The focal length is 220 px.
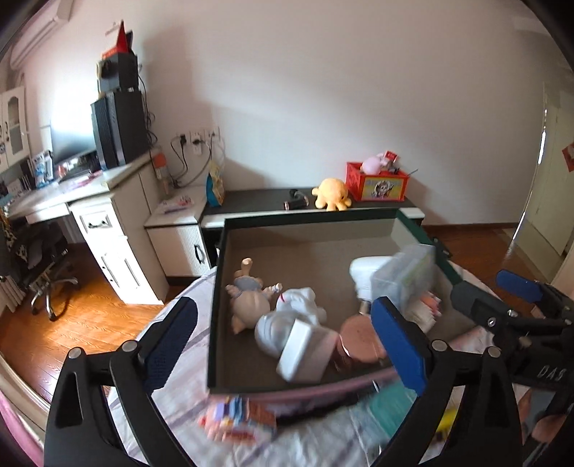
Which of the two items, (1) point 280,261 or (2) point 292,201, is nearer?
(1) point 280,261

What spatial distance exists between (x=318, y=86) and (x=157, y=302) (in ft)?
4.803

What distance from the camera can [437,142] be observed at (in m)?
1.209

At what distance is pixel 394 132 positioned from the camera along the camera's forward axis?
46.16 inches

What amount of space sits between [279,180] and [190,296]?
111.1 centimetres

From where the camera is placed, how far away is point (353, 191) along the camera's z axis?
1221 mm

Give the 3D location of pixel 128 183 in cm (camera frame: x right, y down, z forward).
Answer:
(-70.3, -22.6, 78.9)

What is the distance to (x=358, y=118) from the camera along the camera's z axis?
44.03 inches

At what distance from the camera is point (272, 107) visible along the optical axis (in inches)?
41.51

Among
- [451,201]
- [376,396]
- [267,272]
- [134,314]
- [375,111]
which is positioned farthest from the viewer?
[451,201]

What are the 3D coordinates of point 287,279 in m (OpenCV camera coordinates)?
(0.001, 0.059, 0.287)

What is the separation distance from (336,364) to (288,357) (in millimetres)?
46

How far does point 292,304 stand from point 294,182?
116.6 cm

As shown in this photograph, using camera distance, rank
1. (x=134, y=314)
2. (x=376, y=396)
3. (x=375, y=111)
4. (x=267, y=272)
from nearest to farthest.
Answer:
(x=376, y=396) → (x=267, y=272) → (x=134, y=314) → (x=375, y=111)

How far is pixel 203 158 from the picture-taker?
114.3 cm

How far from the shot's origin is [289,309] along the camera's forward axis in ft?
0.660

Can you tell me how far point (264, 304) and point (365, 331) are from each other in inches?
3.94

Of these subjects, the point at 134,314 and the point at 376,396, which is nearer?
the point at 376,396

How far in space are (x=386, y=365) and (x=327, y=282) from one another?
0.497 feet

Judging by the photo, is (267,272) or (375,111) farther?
(375,111)

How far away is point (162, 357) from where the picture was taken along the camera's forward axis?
6.7 centimetres

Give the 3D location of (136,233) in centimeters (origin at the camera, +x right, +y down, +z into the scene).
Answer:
(-69.8, -0.4, 86.3)

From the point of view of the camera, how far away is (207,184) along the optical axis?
106.1cm
